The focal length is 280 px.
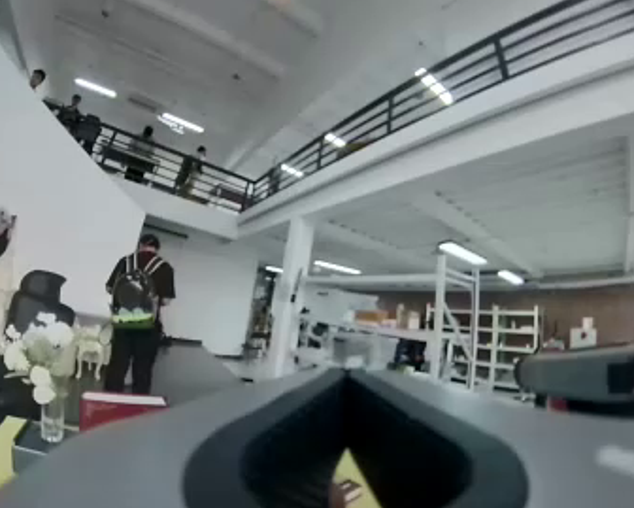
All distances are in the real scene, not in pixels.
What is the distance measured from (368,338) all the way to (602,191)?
2.85 meters

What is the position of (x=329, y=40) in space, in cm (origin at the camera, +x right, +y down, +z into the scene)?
(17.5, -395.2, 444.2)

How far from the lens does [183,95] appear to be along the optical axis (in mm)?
6396

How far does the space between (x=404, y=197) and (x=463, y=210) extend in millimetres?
1217

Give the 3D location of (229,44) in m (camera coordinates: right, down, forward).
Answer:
(-1.837, -4.157, 4.747)

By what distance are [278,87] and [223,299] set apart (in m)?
5.00

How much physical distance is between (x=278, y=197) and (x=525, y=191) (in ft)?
10.33

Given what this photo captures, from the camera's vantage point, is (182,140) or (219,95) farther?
(182,140)

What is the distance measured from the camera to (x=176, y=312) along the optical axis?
567.2cm

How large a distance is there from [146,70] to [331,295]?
6.93 metres

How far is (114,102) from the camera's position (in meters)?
6.18

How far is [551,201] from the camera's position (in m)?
2.50

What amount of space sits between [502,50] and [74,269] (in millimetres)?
4806

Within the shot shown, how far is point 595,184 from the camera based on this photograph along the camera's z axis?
198.2 centimetres

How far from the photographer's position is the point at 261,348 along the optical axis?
661.4 centimetres

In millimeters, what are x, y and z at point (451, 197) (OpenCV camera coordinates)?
(1531, -632, 2970)

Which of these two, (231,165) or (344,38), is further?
(231,165)

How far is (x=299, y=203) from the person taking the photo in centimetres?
364.3

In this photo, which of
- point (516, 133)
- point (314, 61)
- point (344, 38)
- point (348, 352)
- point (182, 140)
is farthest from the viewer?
point (182, 140)

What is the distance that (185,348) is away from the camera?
17.739 ft

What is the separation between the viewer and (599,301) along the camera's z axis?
4419 millimetres

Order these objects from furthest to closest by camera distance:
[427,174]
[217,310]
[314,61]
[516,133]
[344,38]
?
[217,310] > [314,61] > [344,38] > [427,174] > [516,133]

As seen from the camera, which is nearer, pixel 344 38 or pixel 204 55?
pixel 344 38
